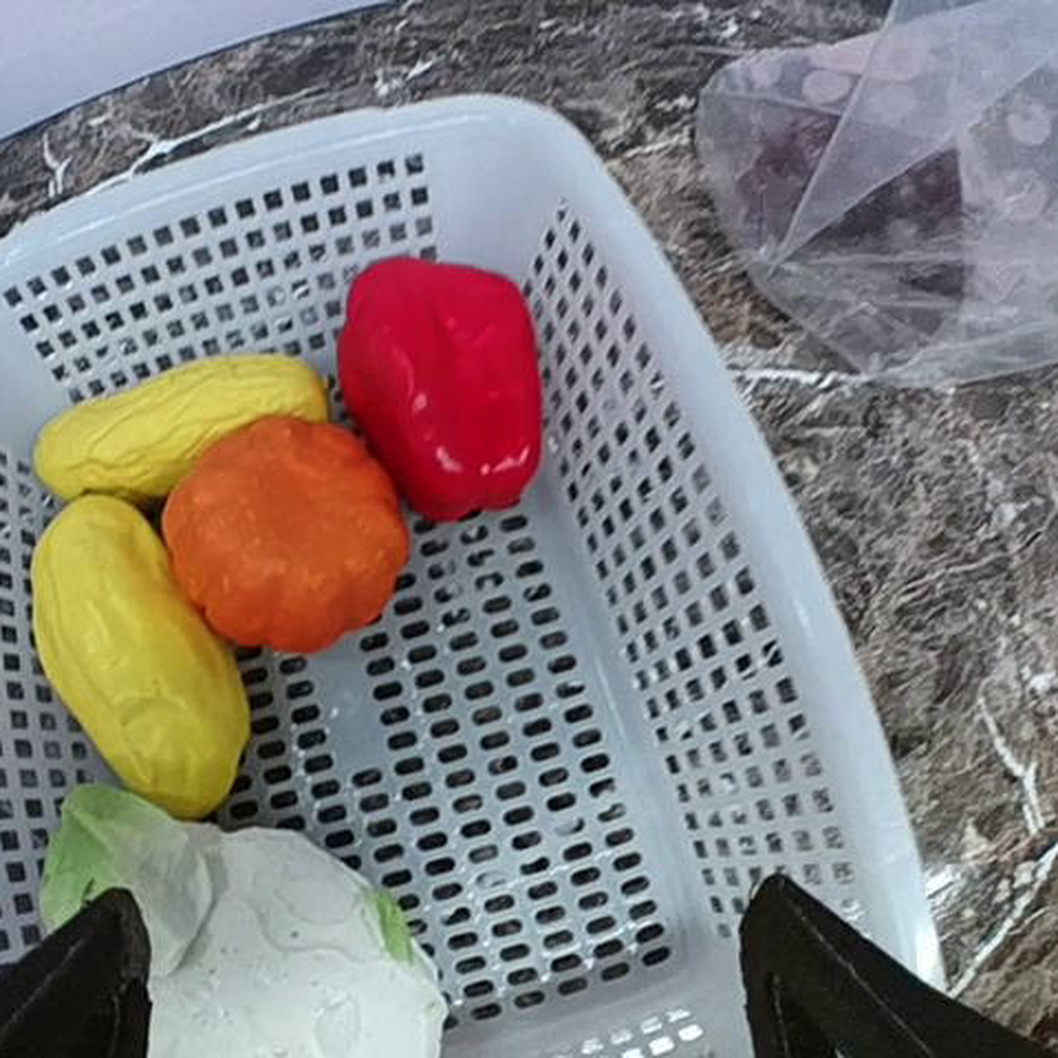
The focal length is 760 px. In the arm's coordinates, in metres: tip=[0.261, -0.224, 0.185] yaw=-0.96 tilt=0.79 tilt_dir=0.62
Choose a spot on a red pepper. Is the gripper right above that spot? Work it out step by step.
Red pepper: pixel (437, 353)
Spot straight below the gripper: (455, 862)
Error right in the image ≈ -0.002 m
Error up in the image ≈ 0.160 m
Image right, in the arm's axes = (cos(yaw), sin(yaw)) = (cos(-0.96), sin(-0.96)) = (0.574, -0.819)
Image up, in the arm's axes = (-sin(yaw), cos(yaw)) = (0.819, 0.574)
Move = error right × image right + error up × image up = -0.002 × (0.574, -0.819) + 0.160 × (0.819, 0.574) = (0.130, 0.093) m
Target = tip + move = (0.261, -0.224) + (0.130, 0.093) = (0.391, -0.131) m
Length of the move = √(0.130² + 0.093²) = 0.160 m
Lined up (within 0.02 m)? 0.160 ≥ 0.02, so no
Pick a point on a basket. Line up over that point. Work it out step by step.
Basket: pixel (598, 721)
Spot straight below the gripper: (455, 862)
Error right in the image ≈ 0.053 m
Error up in the image ≈ 0.047 m
Image right, in the arm's axes = (cos(yaw), sin(yaw)) = (cos(-0.96), sin(-0.96)) = (0.574, -0.819)
Image up, in the arm's axes = (-sin(yaw), cos(yaw)) = (0.819, 0.574)
Move = error right × image right + error up × image up = 0.053 × (0.574, -0.819) + 0.047 × (0.819, 0.574) = (0.069, -0.016) m
Target = tip + move = (0.261, -0.224) + (0.069, -0.016) = (0.330, -0.240) m
Length of the move = √(0.069² + (-0.016)²) = 0.071 m
Lined up before the move (within 0.02 m)? 0.071 ≥ 0.02, so no
